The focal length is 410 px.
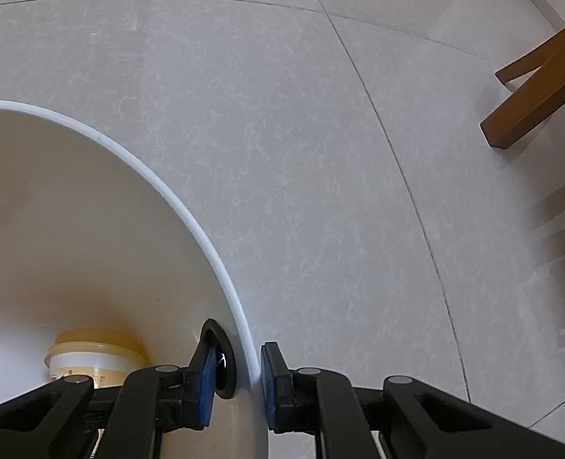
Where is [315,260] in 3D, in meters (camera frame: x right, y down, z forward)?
(0.033, 0.030, 0.405)

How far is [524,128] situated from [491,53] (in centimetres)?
34.4

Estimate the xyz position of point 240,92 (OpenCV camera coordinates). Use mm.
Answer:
(-49, -167, 482)

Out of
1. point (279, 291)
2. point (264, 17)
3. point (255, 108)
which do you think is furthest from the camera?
point (264, 17)

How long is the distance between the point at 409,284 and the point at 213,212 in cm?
21.9

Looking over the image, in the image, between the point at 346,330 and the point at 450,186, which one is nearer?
the point at 346,330

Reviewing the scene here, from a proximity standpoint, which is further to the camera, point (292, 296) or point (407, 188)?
point (407, 188)

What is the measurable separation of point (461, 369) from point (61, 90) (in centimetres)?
54.8

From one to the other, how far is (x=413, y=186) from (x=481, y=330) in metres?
0.194

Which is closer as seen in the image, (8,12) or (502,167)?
(8,12)

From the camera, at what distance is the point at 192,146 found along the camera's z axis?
424 mm

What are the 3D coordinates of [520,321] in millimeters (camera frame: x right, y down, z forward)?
(311, 113, 462)

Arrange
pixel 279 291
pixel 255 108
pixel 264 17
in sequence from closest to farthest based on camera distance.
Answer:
pixel 279 291, pixel 255 108, pixel 264 17

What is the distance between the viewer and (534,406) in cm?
41.3

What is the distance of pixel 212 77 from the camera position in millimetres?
481

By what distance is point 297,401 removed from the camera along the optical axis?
91 millimetres

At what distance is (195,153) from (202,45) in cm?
18.4

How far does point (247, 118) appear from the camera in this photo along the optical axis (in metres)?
0.465

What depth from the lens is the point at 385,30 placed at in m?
0.666

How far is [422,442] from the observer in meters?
0.065

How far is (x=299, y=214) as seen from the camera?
0.425 m

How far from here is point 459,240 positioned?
0.484m

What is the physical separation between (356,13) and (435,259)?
1.549 feet
